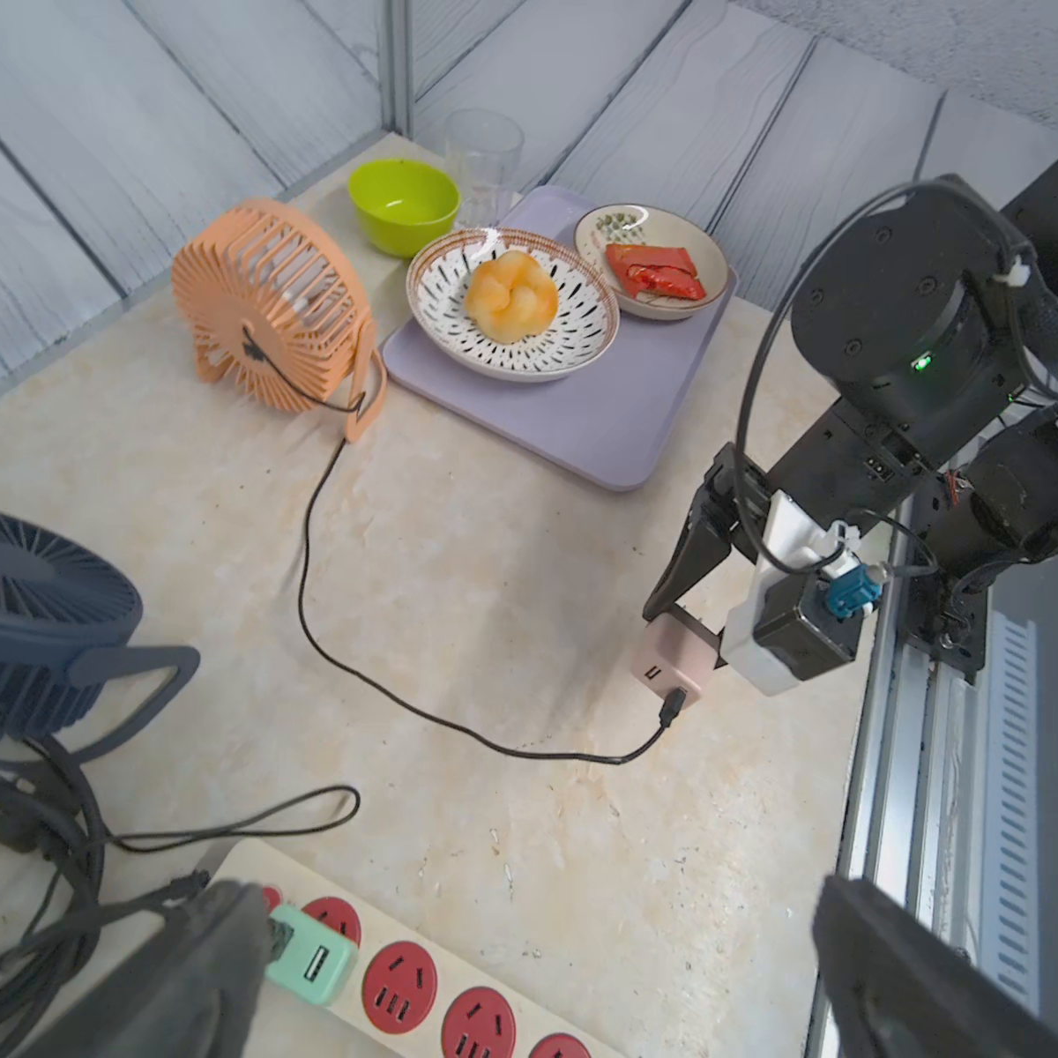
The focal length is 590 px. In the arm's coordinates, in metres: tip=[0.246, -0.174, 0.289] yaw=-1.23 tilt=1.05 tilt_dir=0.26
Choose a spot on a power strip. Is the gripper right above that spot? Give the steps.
Power strip: at (446, 1008)
Spot straight below the gripper: (450, 946)
Offset right in the image: about 0.000 m
Offset up in the image: about -0.025 m
Image right, in the arm's axes = (cos(yaw), sin(yaw)) = (cos(-1.23), sin(-1.23)) = (0.334, -0.942)
Image up, in the arm's axes = (-sin(yaw), cos(yaw)) = (0.942, 0.334)
Move = offset right * image right + offset up * image up = 0.000 * (0.334, -0.942) + (-0.025) * (0.942, 0.334) = (-0.024, -0.008) m
Goal = tip + move = (0.246, -0.174) + (-0.024, -0.008) = (0.222, -0.182) m
Length of the move = sqrt((-0.024)^2 + (-0.008)^2) = 0.025 m
Lined up (within 0.02 m)? 0.025 >= 0.02, so no
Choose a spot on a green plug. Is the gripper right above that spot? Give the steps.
Green plug: at (311, 964)
Spot straight below the gripper: (450, 946)
Offset right in the image: about -0.062 m
Offset up in the image: about -0.008 m
Image right, in the arm's axes = (cos(yaw), sin(yaw)) = (cos(-1.23), sin(-1.23)) = (0.334, -0.942)
Image up, in the arm's axes = (-sin(yaw), cos(yaw)) = (0.942, 0.334)
Move = offset right * image right + offset up * image up = -0.062 * (0.334, -0.942) + (-0.008) * (0.942, 0.334) = (-0.028, 0.056) m
Goal = tip + move = (0.246, -0.174) + (-0.028, 0.056) = (0.218, -0.118) m
Length of the move = sqrt((-0.028)^2 + 0.056^2) = 0.063 m
Lined up (within 0.02 m)? 0.063 >= 0.02, so no
